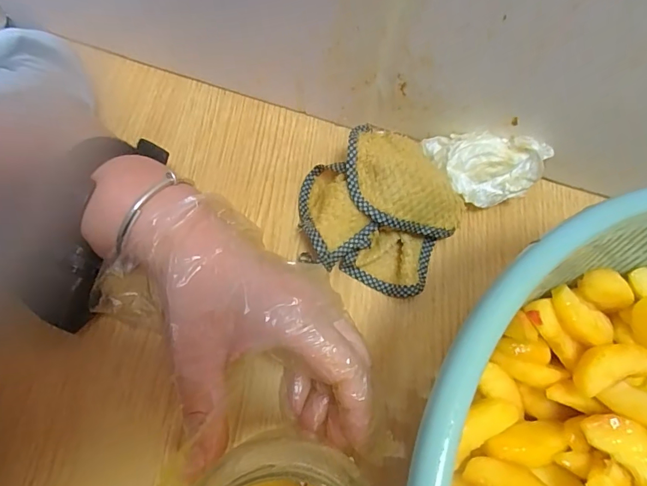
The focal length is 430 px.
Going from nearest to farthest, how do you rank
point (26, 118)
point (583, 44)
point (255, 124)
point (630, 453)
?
point (630, 453) < point (583, 44) < point (26, 118) < point (255, 124)

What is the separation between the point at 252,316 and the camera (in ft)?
0.660

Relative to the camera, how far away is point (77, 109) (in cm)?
27.9

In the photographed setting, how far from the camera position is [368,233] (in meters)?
0.276

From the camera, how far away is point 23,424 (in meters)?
0.249

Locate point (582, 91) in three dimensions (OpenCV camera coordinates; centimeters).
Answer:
(15.5, -9.0, 25.4)

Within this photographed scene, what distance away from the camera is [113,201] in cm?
22.8

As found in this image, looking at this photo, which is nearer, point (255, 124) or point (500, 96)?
point (500, 96)

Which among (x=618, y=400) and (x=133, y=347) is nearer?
(x=618, y=400)

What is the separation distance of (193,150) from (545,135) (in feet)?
0.810

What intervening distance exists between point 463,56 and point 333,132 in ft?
0.358

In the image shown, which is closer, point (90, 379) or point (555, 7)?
point (555, 7)

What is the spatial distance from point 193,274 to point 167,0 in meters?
0.194

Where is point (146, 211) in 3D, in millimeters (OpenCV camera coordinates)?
(-95, -17, 228)

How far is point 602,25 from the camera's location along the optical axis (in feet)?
0.715

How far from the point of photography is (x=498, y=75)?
0.259m

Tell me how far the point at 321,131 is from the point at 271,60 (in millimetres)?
63

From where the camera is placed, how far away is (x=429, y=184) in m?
0.266

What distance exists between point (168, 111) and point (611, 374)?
334 millimetres

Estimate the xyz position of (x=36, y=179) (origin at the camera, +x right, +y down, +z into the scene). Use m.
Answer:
(-0.169, -0.037, 0.251)

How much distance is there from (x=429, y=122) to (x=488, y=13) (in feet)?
0.299

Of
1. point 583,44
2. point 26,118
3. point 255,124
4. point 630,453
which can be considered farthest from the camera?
point 255,124

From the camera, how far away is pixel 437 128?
31.1cm
